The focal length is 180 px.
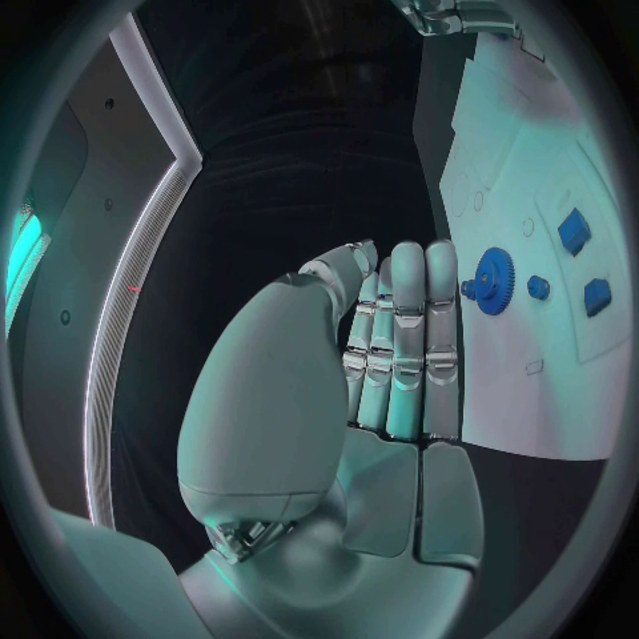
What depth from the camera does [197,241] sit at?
0.922m

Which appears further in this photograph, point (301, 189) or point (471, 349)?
point (301, 189)

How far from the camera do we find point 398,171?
697 mm

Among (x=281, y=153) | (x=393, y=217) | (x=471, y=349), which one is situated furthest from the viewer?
(x=281, y=153)

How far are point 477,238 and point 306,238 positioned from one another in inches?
25.47

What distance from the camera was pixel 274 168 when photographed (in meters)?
0.900

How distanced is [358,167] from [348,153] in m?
0.109

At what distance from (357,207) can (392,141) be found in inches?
17.14

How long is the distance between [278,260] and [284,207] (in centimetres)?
24.8

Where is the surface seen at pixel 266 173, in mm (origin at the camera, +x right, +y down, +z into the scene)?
(-325, -687, 908)

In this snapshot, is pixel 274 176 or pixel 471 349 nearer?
pixel 471 349

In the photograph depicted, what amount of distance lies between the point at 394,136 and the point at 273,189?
2.323 feet

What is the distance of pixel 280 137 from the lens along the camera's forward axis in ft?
3.128

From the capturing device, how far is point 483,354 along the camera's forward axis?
6.53 inches

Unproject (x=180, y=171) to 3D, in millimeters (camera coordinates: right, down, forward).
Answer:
(-1325, -1112, 1161)

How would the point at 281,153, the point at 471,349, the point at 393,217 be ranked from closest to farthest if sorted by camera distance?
the point at 471,349, the point at 393,217, the point at 281,153

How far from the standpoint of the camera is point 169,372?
758 millimetres

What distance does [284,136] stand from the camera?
945 mm

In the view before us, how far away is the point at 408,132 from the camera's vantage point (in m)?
0.740

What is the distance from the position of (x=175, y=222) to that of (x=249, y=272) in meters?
0.992

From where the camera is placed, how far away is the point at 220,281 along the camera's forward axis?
79.6 centimetres

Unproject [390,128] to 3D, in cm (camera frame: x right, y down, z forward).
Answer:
(38.8, -86.6, 76.3)
